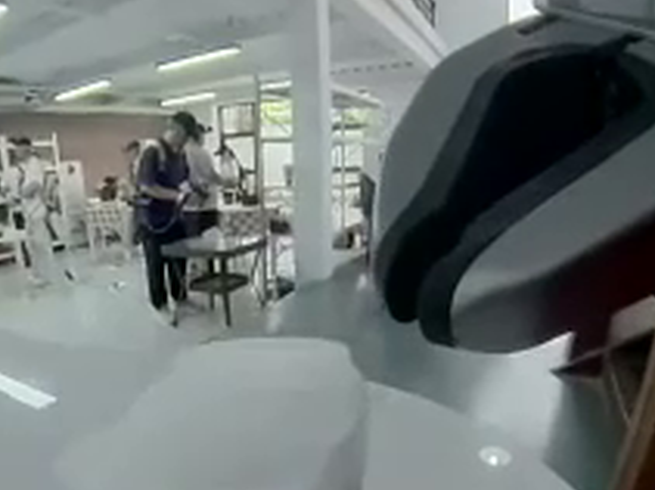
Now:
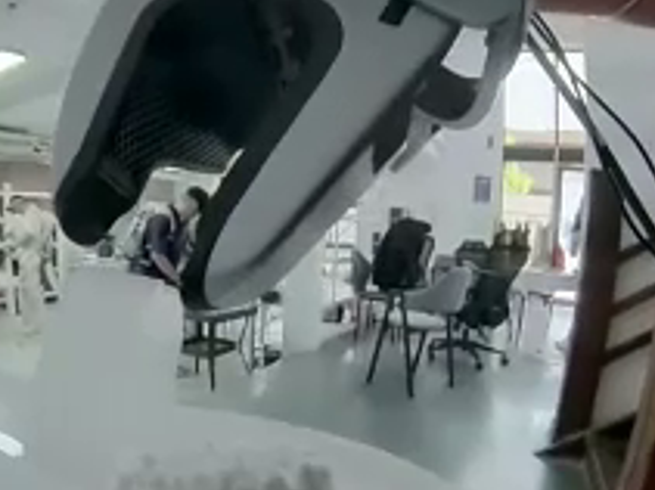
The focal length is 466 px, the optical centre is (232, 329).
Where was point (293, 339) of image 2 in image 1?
[305, 269]
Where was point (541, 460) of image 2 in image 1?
[558, 378]
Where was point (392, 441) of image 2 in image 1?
[407, 372]
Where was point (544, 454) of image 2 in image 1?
[561, 371]
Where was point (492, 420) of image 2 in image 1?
hidden
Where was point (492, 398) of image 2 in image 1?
hidden
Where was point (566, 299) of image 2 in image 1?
hidden
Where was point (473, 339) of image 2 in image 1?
hidden
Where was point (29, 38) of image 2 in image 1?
out of view
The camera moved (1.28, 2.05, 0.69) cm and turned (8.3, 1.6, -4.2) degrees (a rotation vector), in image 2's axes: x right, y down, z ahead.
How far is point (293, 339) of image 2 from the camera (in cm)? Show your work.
Same point in image 1: (305, 269)
Lens distortion: small
With the camera's turn undone = (305, 269) rotated by (-8.3, -1.6, 4.2) degrees = (293, 342)
Shift in y = 342 − 339 = 3 px, too small to triangulate
Depth ≈ 380.4 cm
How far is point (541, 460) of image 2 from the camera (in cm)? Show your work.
Same point in image 1: (558, 378)
Lens distortion: too large to triangulate
Depth ≈ 201.6 cm
